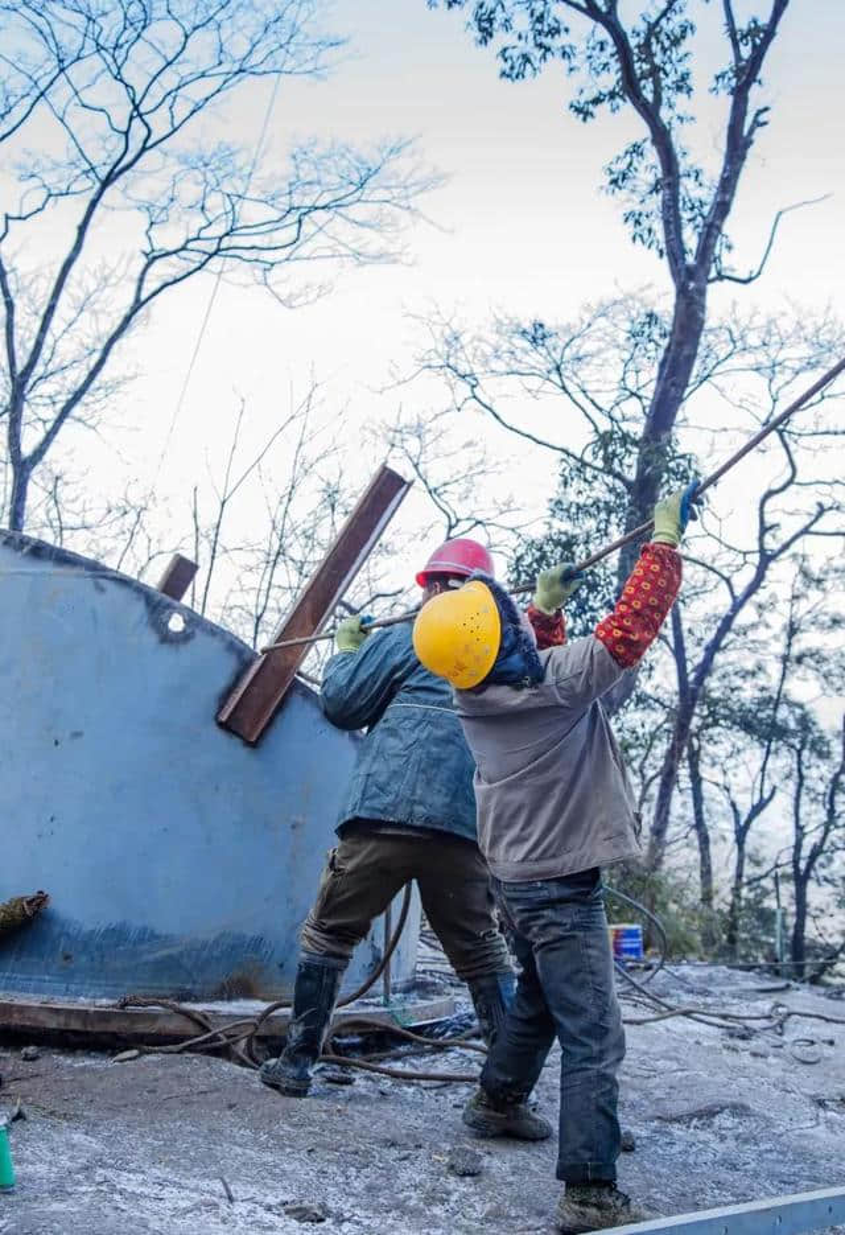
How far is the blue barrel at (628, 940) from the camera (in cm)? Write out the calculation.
Endpoints: (626, 923), (626, 962)
True size ≈ 26.6 cm
Size in the image = 962 - 923 = 39 px
Focal length ≈ 1140 px
Depth = focal length × true size / size in the image = 1140 × 26.6 / 39 = 777.5 cm
